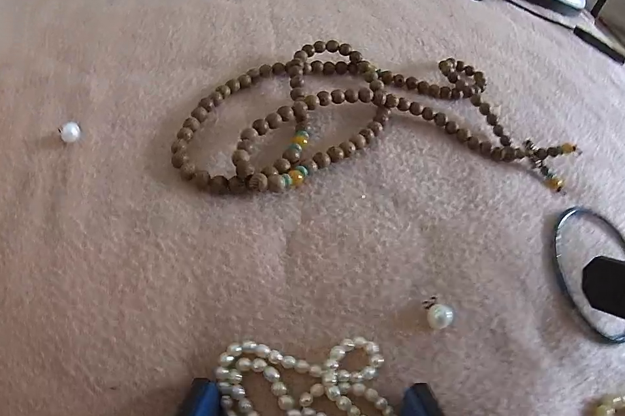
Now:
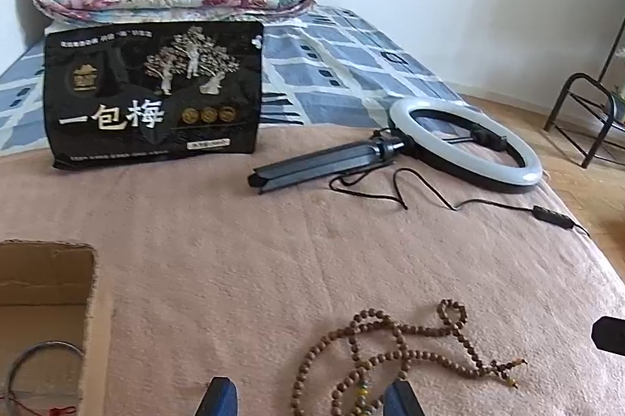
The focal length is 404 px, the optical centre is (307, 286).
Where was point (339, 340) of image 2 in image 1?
[277, 79]
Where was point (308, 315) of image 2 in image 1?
[236, 51]
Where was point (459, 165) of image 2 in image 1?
out of view
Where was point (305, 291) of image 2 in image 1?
[241, 29]
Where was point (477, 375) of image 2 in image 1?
[501, 156]
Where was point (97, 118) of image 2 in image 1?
out of view
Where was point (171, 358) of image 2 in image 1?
[32, 109]
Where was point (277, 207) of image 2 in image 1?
out of view
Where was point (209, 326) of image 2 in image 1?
[93, 69]
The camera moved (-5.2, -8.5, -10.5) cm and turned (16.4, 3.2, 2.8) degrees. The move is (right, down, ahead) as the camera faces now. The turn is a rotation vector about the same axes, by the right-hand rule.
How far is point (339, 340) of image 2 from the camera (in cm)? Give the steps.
Same point in image 1: (277, 79)
Lens distortion: too large to triangulate
Depth ~ 29.7 cm
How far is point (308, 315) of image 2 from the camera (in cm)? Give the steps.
Same point in image 1: (236, 51)
Lens distortion: too large to triangulate
Depth ~ 30.7 cm
